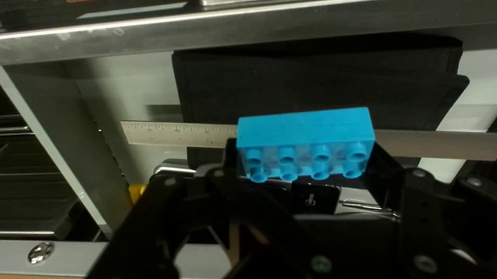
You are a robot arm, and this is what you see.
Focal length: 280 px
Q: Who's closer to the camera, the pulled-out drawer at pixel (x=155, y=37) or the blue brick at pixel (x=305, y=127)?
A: The blue brick
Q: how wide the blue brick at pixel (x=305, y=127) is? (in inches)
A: ~1.4 in
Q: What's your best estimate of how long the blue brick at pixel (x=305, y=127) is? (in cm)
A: ~6.6 cm
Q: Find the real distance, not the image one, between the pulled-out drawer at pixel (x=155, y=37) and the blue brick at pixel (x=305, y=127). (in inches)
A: ~4.4 in
